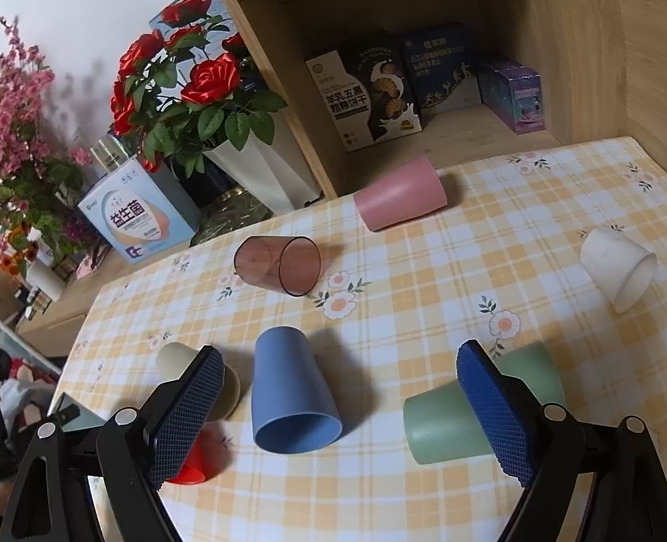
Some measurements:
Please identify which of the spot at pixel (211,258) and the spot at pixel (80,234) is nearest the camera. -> the spot at pixel (211,258)
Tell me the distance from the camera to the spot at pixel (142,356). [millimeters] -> 435 millimetres
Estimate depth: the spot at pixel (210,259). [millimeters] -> 537 millimetres
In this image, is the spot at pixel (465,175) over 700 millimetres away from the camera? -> no
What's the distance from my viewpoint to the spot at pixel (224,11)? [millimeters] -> 486 millimetres
